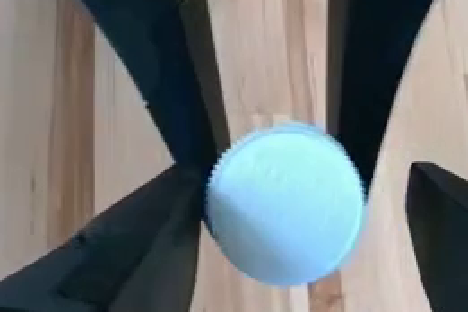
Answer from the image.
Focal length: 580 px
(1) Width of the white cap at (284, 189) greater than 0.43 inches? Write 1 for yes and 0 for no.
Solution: 1
